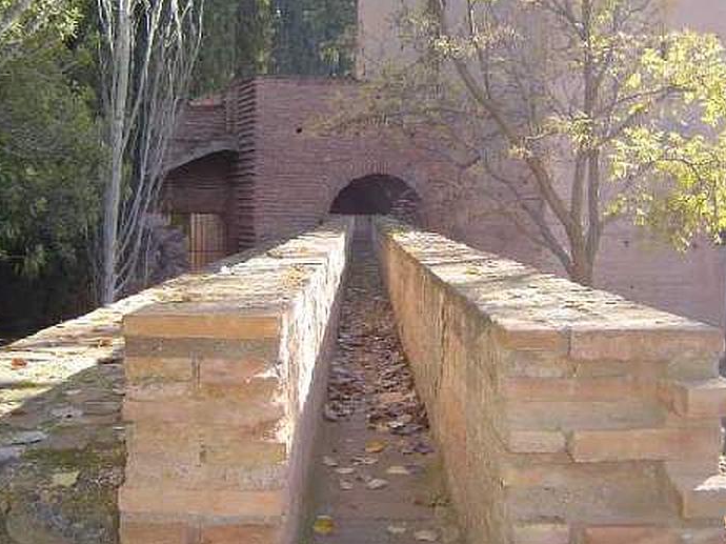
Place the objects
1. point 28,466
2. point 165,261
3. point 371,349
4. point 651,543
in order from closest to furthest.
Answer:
point 651,543, point 28,466, point 371,349, point 165,261

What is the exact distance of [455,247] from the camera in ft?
22.3

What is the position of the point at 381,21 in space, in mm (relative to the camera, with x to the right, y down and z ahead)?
(349, -4742, 16715)

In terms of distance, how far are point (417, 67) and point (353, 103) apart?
1.44 m

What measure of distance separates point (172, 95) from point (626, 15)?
707 centimetres

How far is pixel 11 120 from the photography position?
9.67m

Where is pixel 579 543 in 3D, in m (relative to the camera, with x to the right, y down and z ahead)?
(0.60, 0.76, 2.47)

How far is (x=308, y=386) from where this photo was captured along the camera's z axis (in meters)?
3.71

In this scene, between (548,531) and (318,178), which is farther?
(318,178)

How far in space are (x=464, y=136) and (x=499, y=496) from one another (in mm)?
11743

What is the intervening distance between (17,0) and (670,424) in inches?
301

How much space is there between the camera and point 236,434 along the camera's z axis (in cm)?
252

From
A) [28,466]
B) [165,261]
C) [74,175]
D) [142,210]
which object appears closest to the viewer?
[28,466]

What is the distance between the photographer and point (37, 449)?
314 centimetres

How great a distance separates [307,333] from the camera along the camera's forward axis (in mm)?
3665

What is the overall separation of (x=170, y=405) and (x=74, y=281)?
11865 mm

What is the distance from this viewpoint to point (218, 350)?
8.23 ft

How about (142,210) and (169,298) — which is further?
(142,210)

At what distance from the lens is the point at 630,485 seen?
8.20 ft

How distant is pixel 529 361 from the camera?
8.14 ft

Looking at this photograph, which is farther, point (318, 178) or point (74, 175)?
point (318, 178)

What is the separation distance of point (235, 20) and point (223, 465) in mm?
17565

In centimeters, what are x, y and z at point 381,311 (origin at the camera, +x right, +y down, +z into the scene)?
(19, 40, 896)
